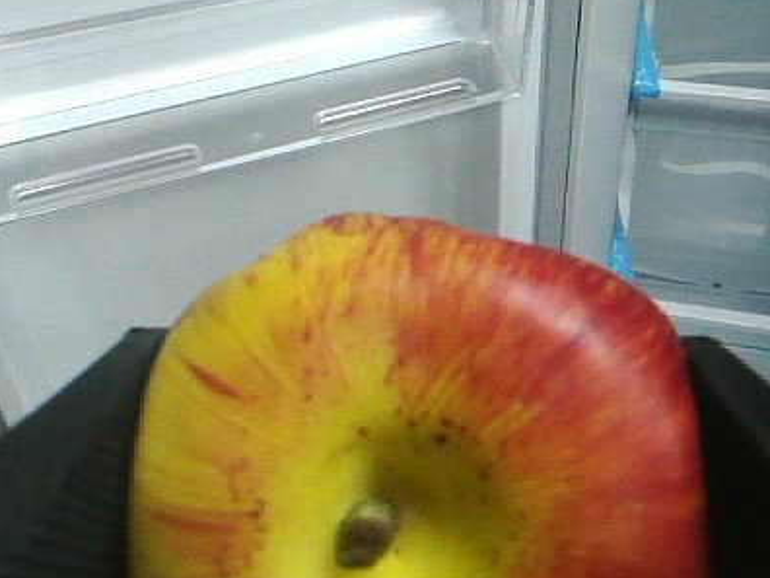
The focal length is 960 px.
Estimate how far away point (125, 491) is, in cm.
8.7
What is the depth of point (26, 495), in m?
0.079
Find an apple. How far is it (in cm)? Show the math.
Location: (419, 436)
Edge pixels: (139, 436), (697, 436)
Size in pixels = 697 - 139 = 558 px
True size ~ 5.6 cm
Distance from the camera = focal length * true size / size in pixels = 960 * 5.6 / 558 = 9.6 cm
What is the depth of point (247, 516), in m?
0.081
